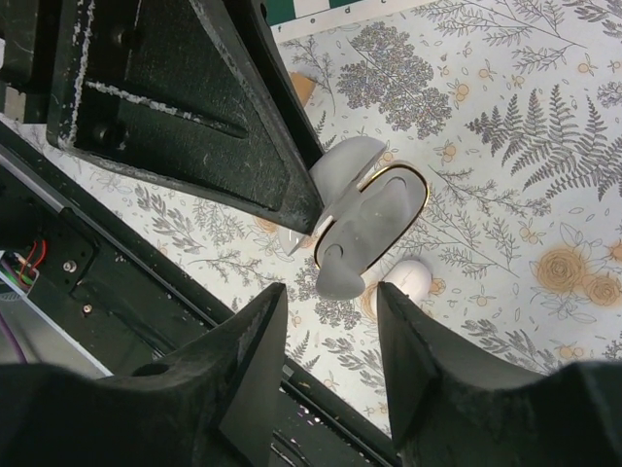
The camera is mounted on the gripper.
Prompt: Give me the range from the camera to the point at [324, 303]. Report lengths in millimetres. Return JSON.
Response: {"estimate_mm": 440}

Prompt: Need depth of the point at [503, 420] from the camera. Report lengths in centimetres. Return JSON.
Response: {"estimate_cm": 4.6}

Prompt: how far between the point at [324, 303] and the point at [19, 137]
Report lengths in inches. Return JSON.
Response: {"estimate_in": 17.1}

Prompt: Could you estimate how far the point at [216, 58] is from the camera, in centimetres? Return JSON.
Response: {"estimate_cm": 13.0}

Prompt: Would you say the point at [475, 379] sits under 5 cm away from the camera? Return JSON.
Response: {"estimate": false}

